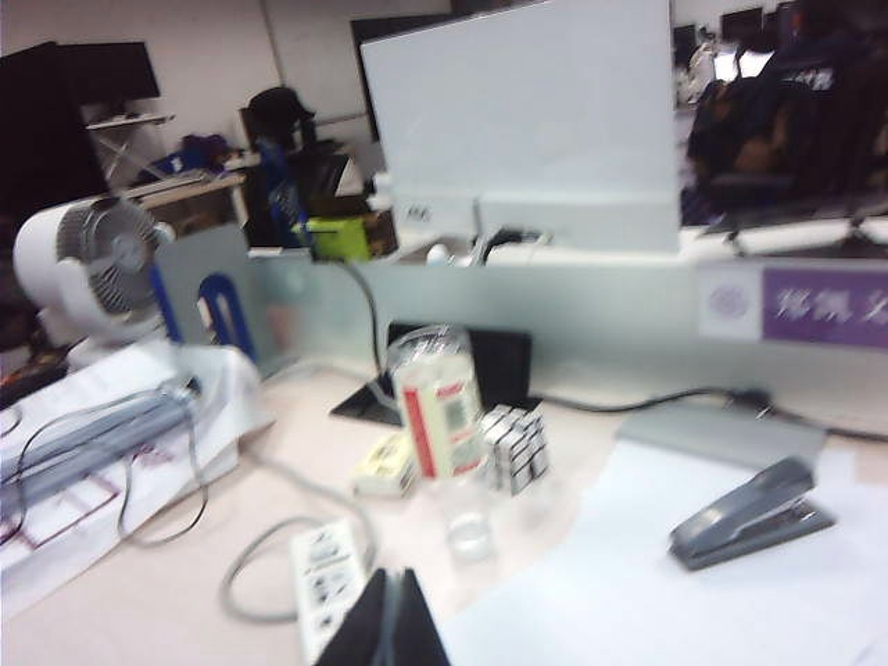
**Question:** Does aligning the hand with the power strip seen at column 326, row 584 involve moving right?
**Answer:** no

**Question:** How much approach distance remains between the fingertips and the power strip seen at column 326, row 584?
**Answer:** 9.9in

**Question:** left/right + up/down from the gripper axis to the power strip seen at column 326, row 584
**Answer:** left by 3.7in; down by 13.4in

